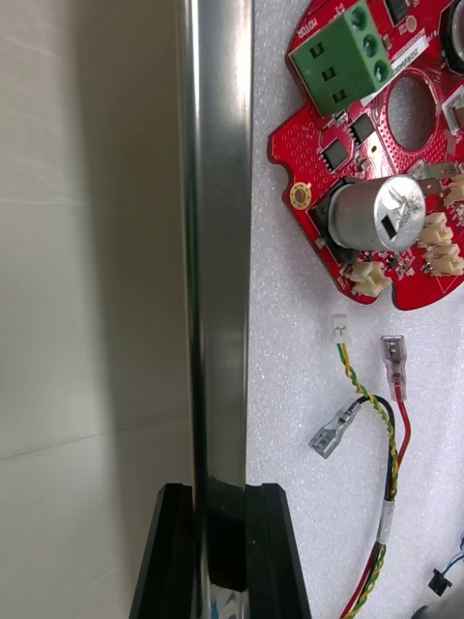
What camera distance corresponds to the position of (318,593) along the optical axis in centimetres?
21.6

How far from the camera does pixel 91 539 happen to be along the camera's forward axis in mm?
128

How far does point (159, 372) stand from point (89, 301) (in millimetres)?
32

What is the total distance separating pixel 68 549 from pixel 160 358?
73mm

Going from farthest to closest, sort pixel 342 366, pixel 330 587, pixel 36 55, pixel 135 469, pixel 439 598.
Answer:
1. pixel 439 598
2. pixel 330 587
3. pixel 342 366
4. pixel 135 469
5. pixel 36 55

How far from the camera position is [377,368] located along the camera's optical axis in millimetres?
186

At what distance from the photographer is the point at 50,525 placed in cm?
11.9

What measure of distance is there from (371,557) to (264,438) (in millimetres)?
133

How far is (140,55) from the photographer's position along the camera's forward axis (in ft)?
0.299

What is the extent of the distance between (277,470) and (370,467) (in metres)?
0.065

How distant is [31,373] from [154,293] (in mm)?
40

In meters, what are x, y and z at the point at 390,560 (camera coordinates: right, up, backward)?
(0.103, -0.156, -0.234)

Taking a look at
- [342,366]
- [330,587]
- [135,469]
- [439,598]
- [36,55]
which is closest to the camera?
[36,55]

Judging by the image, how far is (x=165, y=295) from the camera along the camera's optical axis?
0.371 ft

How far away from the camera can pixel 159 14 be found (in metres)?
0.090

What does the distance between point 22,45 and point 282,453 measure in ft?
0.541

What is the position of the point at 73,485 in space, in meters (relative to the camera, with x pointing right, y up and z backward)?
(-0.047, -0.055, -0.118)

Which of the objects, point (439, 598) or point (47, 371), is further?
point (439, 598)

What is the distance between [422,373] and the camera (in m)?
0.200

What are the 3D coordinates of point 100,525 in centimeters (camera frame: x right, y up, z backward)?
(-4.2, -7.3, -12.7)

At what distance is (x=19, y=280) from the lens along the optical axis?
0.309ft

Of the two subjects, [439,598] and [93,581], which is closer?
[93,581]
